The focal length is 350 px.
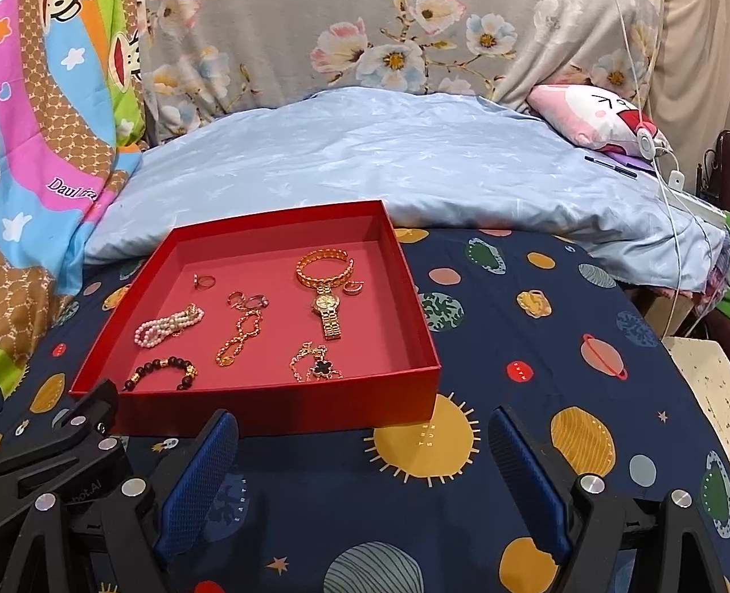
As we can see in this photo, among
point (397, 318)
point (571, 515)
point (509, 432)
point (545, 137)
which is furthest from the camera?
point (545, 137)

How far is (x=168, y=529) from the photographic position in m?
0.057

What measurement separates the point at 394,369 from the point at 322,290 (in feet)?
0.344

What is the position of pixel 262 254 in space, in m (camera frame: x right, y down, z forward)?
(-0.115, -0.049, 0.386)

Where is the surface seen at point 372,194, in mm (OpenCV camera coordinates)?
(9, -124, 418)

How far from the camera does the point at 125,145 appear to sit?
759 mm

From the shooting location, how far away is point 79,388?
17.8 cm

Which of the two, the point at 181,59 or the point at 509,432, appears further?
the point at 181,59

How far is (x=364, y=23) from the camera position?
2.752 ft

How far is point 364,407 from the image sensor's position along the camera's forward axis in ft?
0.629

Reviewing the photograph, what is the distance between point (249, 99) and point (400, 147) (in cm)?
69.4

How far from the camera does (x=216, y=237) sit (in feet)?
1.219

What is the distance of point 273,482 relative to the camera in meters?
0.179

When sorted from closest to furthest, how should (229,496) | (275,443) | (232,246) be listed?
(229,496) < (275,443) < (232,246)

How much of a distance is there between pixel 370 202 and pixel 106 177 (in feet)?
1.750

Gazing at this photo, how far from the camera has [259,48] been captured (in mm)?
871

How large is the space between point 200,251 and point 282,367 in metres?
0.210

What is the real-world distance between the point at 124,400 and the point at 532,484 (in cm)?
21.5

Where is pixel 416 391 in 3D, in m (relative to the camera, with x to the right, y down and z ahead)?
(0.028, 0.052, 0.187)

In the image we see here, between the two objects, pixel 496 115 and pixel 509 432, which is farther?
pixel 496 115

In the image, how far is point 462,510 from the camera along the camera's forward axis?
0.161 metres

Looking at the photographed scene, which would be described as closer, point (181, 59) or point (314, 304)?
point (314, 304)

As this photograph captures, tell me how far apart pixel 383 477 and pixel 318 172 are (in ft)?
1.443
